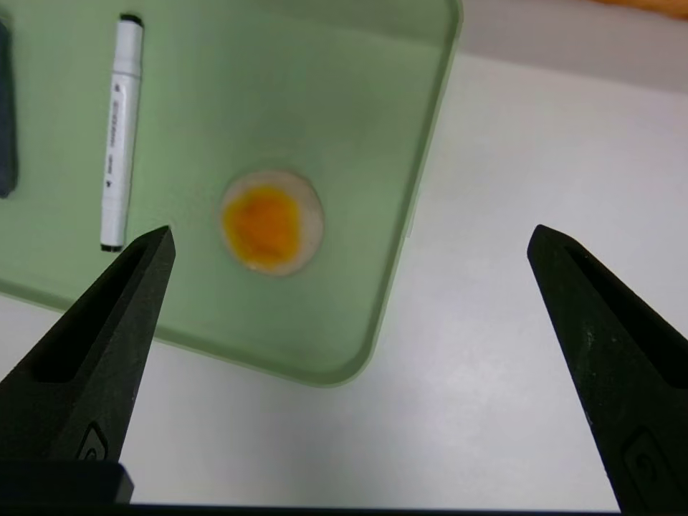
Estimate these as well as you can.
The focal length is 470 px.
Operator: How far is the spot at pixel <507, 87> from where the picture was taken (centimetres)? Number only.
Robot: 29.0
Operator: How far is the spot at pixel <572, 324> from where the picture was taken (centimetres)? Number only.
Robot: 10.0
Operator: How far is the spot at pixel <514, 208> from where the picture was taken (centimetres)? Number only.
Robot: 29.7
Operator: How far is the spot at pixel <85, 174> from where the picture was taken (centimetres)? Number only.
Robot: 31.1
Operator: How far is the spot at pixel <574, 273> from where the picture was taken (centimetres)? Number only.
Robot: 10.1
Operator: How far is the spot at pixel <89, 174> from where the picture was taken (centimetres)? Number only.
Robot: 31.0
